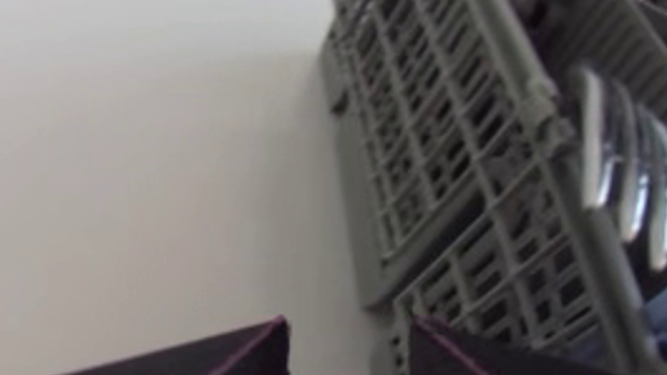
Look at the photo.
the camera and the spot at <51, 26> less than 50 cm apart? yes
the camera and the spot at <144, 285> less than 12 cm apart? no
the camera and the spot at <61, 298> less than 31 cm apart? yes
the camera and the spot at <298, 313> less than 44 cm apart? yes
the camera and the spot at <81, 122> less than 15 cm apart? no
